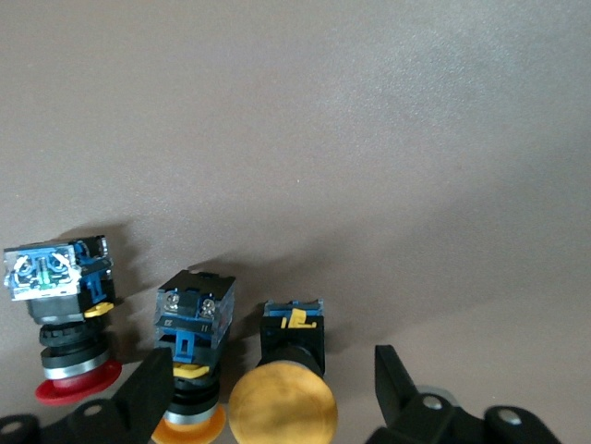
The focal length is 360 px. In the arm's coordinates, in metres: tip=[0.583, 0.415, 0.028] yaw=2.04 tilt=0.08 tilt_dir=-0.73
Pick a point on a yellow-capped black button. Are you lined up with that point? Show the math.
Yellow-capped black button: pixel (282, 398)
Going straight down, the gripper lands at: (274, 353)
Gap right in the image ≈ 0.008 m
Gap up in the image ≈ 0.007 m (measured in the arm's xy plane; from this camera angle, the point appears below the landing spot)
Image right, in the arm's axes = (cos(yaw), sin(yaw)) = (cos(2.04), sin(2.04)) = (-0.452, 0.892)
Image up, in the arm's axes = (-sin(yaw), cos(yaw)) = (-0.892, -0.452)
Move = gap right × image right + gap up × image up = 0.008 × (-0.452, 0.892) + 0.007 × (-0.892, -0.452) = (-0.010, 0.004) m
Goal = tip + move = (0.583, 0.415) + (-0.010, 0.004) = (0.573, 0.419) m
Distance to move = √((-0.010)² + 0.004²) = 0.011 m
Lined up (within 0.02 m)? 0.011 < 0.02, so yes
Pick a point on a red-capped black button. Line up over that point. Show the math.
Red-capped black button: pixel (61, 323)
Going straight down, the gripper lands at: (274, 353)
Gap right in the image ≈ -0.102 m
Gap up in the image ≈ 0.013 m
Image right, in the arm's axes = (cos(yaw), sin(yaw)) = (cos(2.04), sin(2.04)) = (-0.452, 0.892)
Image up, in the arm's axes = (-sin(yaw), cos(yaw)) = (-0.892, -0.452)
Move = gap right × image right + gap up × image up = -0.102 × (-0.452, 0.892) + 0.013 × (-0.892, -0.452) = (0.035, -0.097) m
Goal = tip + move = (0.583, 0.415) + (0.035, -0.097) = (0.618, 0.318) m
Distance to move = √(0.035² + (-0.097)²) = 0.103 m
Lined up to begin with (within 0.02 m)? 0.103 ≥ 0.02, so no
